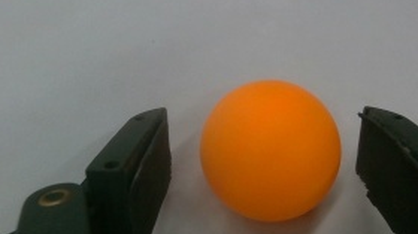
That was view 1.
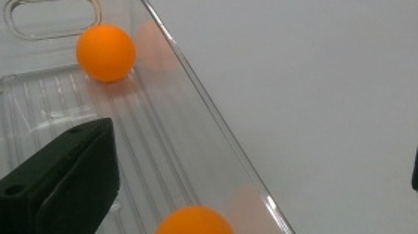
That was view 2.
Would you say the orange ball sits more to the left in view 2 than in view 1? Yes.
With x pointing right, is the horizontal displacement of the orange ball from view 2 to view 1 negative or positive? Positive.
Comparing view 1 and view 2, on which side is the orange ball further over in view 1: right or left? Right.
